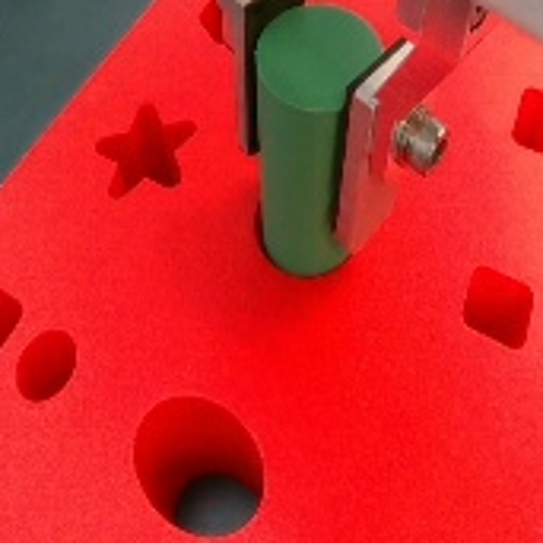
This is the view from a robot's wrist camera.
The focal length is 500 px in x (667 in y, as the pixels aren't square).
Q: Which one is deeper in the image, point [328, 211] or point [223, 207]?
A: point [223, 207]
Q: Check: point [500, 420] nearer than 30cm to camera?
A: yes
Q: Okay, point [103, 4] versus point [163, 141]: which one's closer to the camera?
A: point [163, 141]
